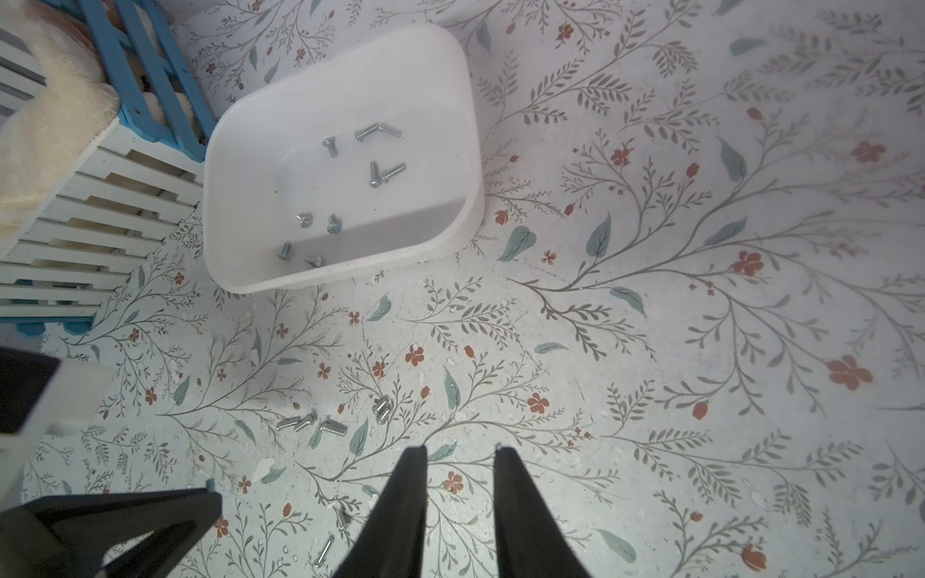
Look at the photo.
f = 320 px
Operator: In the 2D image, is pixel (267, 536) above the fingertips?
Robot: no
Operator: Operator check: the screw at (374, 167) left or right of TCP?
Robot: left
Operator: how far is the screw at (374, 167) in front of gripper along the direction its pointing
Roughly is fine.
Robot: 26cm
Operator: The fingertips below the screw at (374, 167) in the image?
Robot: yes
